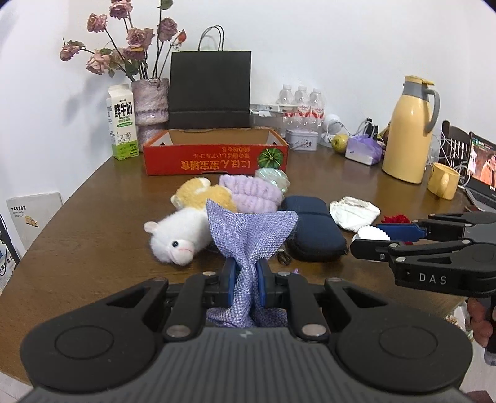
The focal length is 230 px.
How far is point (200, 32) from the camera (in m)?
0.628
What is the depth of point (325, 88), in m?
0.804
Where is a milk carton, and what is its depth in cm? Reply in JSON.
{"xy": [119, 104], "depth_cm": 55.5}
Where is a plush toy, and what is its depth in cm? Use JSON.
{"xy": [178, 237], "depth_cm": 23.9}
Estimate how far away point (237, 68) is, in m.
0.618
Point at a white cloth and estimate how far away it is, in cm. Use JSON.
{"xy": [352, 213], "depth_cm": 35.7}
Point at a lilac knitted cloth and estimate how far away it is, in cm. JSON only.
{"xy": [248, 238], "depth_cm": 17.0}
